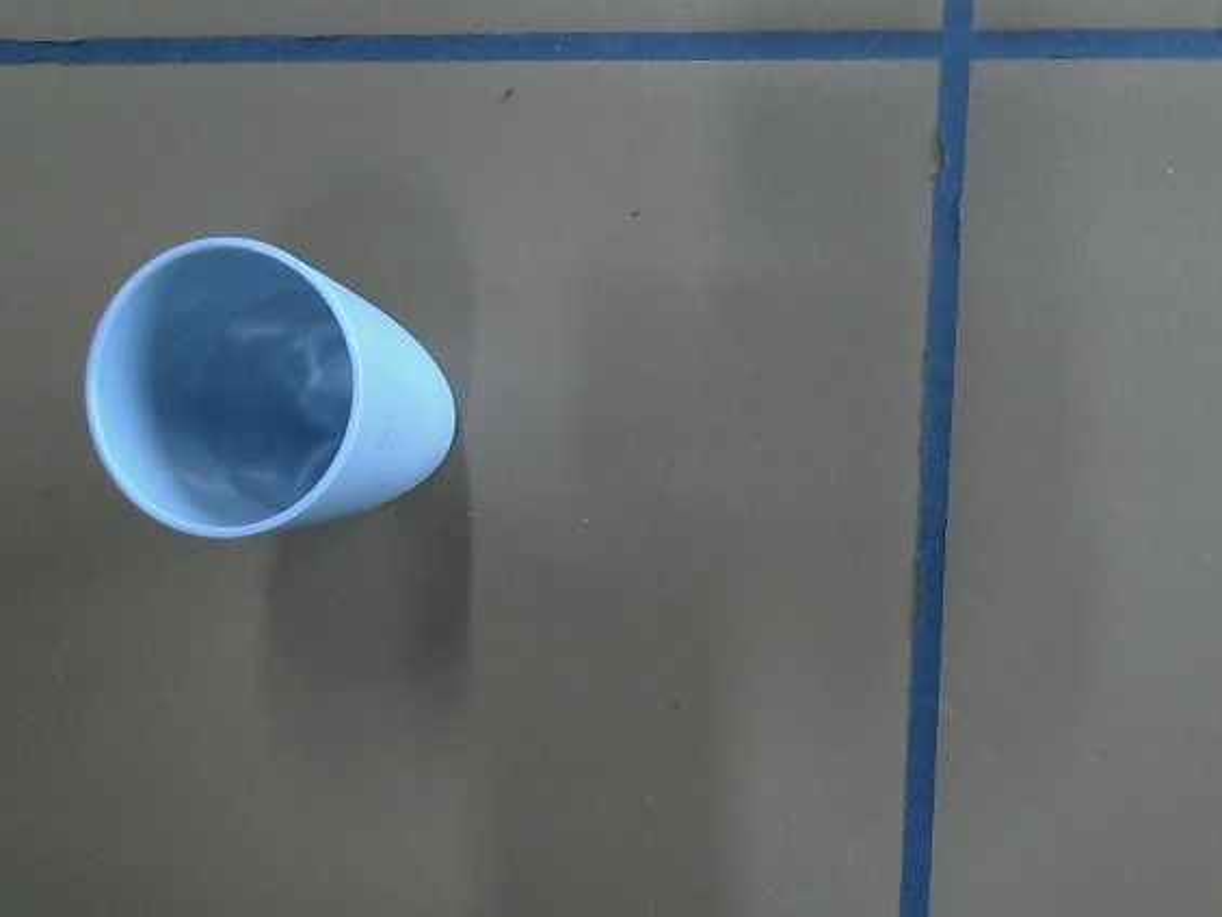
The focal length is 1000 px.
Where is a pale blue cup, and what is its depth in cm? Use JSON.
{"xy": [262, 403], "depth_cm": 34.0}
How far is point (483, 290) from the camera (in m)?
0.364
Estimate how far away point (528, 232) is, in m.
0.362
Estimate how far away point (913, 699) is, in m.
0.348
